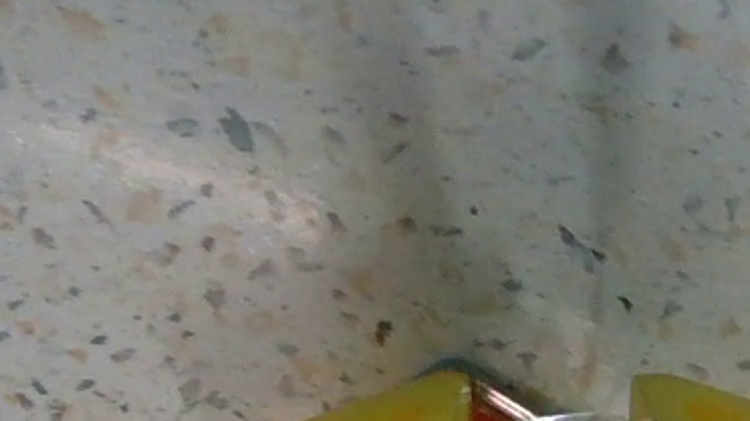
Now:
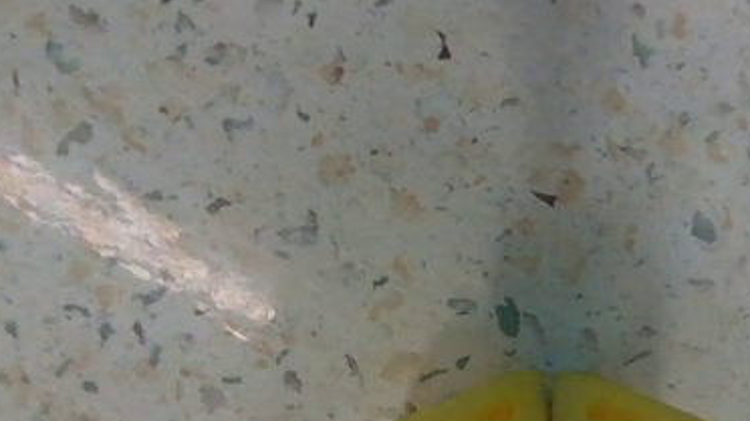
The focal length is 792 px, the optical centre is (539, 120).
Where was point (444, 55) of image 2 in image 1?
out of view
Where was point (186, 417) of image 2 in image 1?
out of view
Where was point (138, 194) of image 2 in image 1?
out of view
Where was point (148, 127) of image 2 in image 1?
out of view
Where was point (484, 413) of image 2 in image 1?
on the gripper
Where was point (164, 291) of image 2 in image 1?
out of view
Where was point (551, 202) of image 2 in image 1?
out of view
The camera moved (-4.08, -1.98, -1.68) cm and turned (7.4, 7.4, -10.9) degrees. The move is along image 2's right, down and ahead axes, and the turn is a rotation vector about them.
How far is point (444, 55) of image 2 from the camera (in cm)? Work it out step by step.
Same point in image 1: out of view, so can't triangulate
Estimated depth ~ 9.0 cm
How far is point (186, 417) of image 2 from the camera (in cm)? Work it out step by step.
Same point in image 1: out of view, so can't triangulate
Estimated depth ~ 9.7 cm
